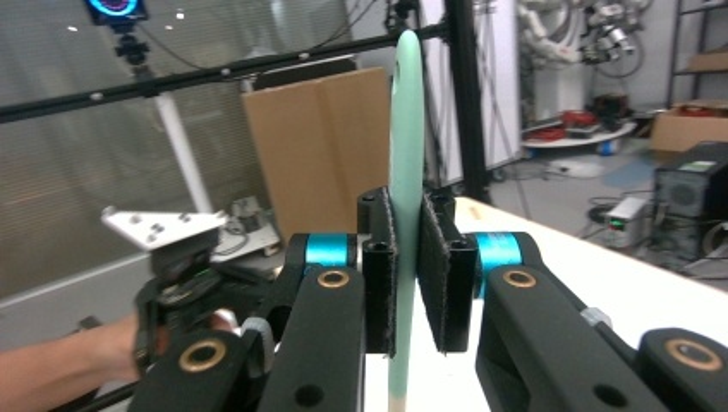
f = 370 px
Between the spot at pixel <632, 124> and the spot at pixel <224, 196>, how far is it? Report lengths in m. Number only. 2.986
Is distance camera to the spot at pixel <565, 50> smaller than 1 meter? No.
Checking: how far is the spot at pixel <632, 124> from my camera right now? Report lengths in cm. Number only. 274.4
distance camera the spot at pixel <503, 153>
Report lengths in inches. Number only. 102.8
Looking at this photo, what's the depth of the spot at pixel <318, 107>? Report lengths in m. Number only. 1.894
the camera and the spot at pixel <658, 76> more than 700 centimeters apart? No.
